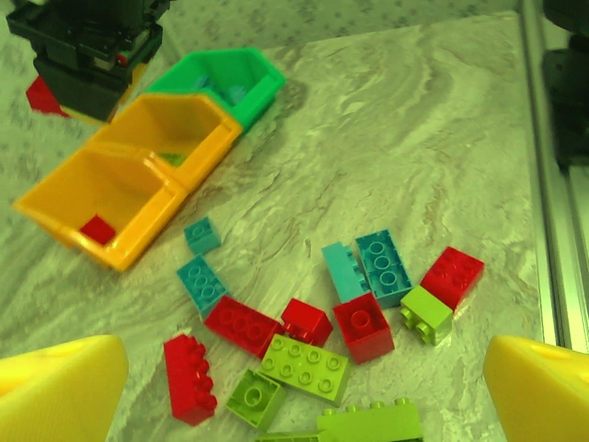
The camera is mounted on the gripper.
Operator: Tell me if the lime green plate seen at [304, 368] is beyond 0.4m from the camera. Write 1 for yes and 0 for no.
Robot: 0
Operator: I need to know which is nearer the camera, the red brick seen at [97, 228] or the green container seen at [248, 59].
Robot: The red brick, it seems.
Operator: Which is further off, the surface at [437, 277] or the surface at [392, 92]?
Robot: The surface at [392, 92] is the more distant one.
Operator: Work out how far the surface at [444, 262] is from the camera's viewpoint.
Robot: 0.288m from the camera.
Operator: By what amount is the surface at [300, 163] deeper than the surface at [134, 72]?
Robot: The surface at [300, 163] sits 0.170m further back.
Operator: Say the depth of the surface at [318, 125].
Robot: 0.493m or so.
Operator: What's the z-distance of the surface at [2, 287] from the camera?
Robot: That's 0.466m.
